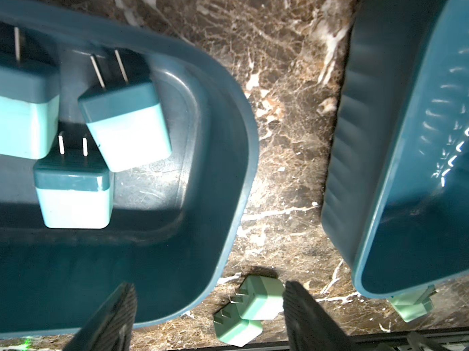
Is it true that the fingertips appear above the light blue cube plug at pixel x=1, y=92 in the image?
no

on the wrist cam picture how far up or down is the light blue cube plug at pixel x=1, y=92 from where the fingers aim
up by 69 mm

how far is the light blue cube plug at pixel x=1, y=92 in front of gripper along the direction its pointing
47 mm

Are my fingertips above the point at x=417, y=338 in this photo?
yes

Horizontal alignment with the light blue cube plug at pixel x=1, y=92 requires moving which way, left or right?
left

